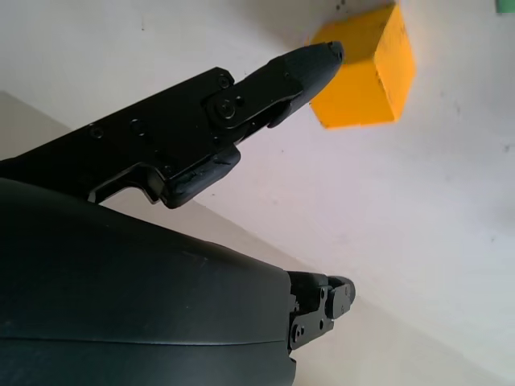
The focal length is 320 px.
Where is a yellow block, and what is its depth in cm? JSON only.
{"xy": [367, 92], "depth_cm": 16.6}
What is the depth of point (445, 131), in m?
0.23
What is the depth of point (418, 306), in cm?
56.4
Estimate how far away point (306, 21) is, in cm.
20.5
